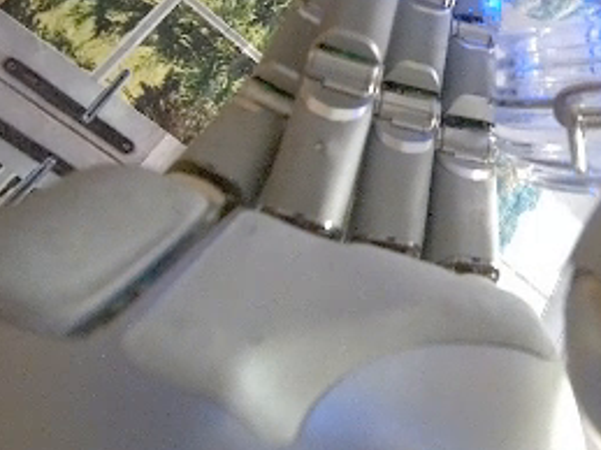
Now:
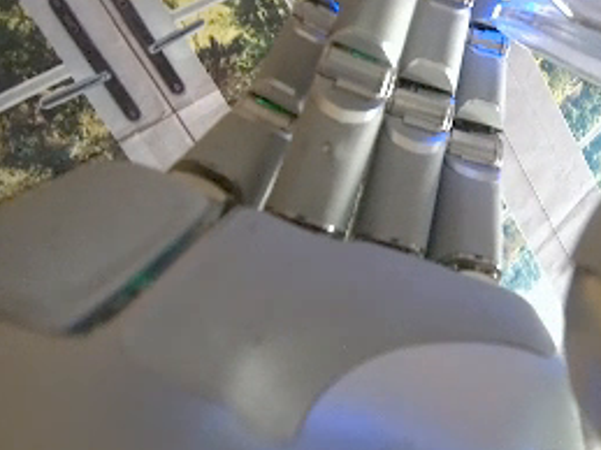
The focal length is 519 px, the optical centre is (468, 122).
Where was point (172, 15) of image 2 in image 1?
[93, 76]
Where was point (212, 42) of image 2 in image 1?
[145, 89]
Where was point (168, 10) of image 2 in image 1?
[87, 73]
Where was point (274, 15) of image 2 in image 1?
[199, 36]
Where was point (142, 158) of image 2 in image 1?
hidden
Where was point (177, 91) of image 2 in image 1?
[128, 150]
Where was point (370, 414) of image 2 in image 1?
moved
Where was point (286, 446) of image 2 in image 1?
moved
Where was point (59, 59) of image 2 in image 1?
out of view
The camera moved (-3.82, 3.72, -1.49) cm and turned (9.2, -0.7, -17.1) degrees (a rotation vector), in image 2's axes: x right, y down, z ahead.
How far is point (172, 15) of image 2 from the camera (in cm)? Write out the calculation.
Same point in image 1: (93, 76)
Lens distortion: small, but non-square pixels can throw off triangulation
Estimated depth ≈ 54.1 cm
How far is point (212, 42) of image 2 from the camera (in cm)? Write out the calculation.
Same point in image 1: (145, 89)
Lens distortion: small, but non-square pixels can throw off triangulation
Estimated depth ≈ 55.8 cm
